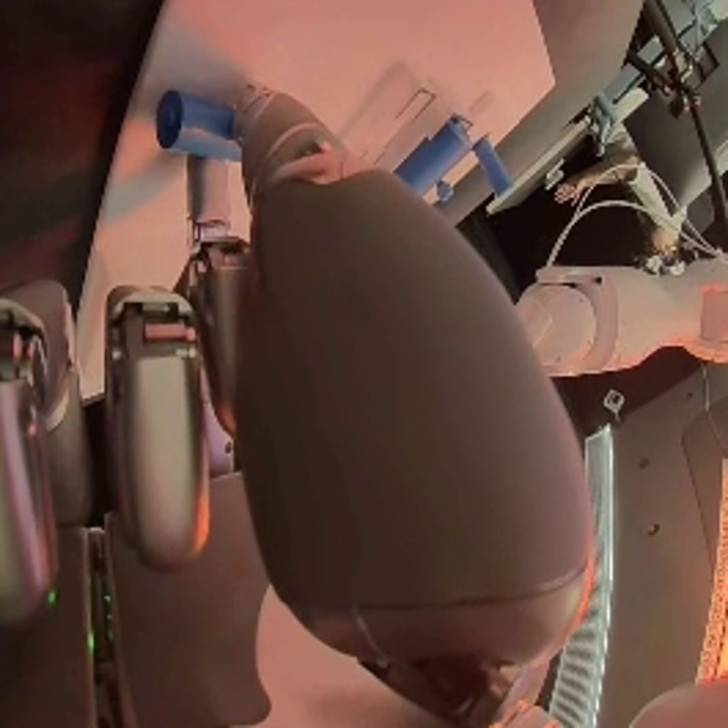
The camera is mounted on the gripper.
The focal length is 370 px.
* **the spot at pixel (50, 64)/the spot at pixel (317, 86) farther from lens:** the spot at pixel (317, 86)
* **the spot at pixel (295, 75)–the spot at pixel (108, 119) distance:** 0.064 meters
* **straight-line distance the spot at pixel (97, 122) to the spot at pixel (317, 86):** 0.080 meters
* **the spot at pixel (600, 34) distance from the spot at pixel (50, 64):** 0.461 meters
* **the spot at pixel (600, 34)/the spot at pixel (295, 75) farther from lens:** the spot at pixel (600, 34)
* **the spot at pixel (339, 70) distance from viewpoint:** 0.118 meters
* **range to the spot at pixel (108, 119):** 0.078 meters
